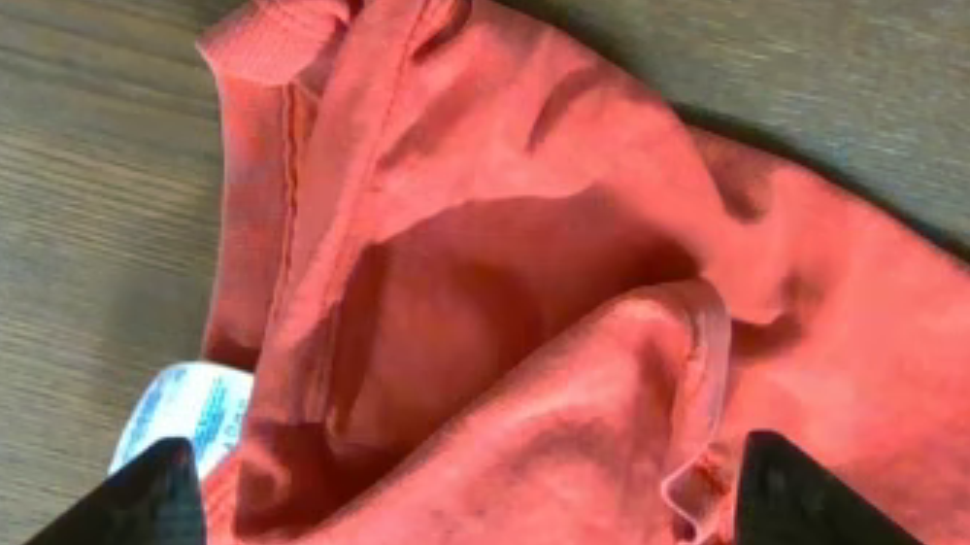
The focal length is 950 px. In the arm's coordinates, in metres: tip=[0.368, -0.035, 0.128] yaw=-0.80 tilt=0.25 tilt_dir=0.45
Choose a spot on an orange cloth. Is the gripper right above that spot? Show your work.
Orange cloth: at (549, 292)
Where the gripper would land: (430, 183)
Offset right in the picture ≈ 0.029 m
Offset up in the picture ≈ -0.029 m
Picture right, in the arm's axes = (cos(yaw), sin(yaw)) = (cos(-0.80), sin(-0.80)) = (0.697, -0.717)
Picture up, in the arm's axes = (-sin(yaw), cos(yaw)) = (0.717, 0.697)
Move = offset right × picture right + offset up × picture up = 0.029 × (0.697, -0.717) + (-0.029) × (0.717, 0.697) = (-0.001, -0.041) m
New position = tip + move = (0.368, -0.035) + (-0.001, -0.041) = (0.367, -0.076) m
Distance to move = √((-0.001)² + (-0.041)²) = 0.041 m
Lined up (within 0.02 m)? 0.041 ≥ 0.02, so no
